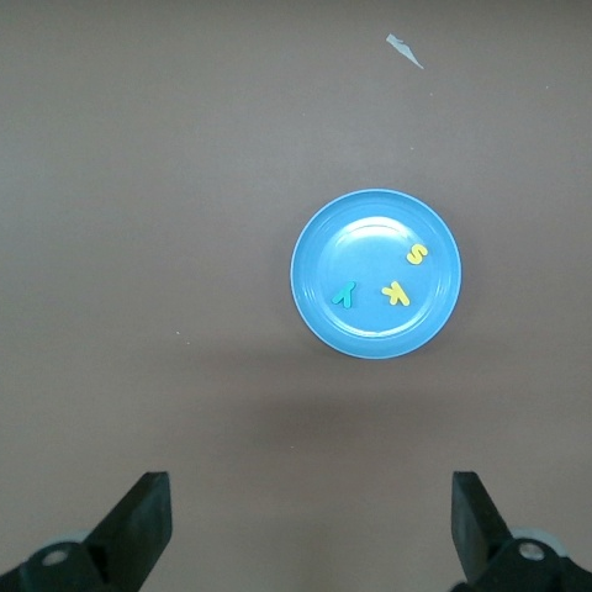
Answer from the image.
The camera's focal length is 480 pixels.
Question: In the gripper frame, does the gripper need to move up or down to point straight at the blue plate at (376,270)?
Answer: You'd move up.

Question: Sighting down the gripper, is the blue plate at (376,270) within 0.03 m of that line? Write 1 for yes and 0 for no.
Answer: 0

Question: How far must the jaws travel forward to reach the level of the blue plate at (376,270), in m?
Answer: Looks like 0.41 m.

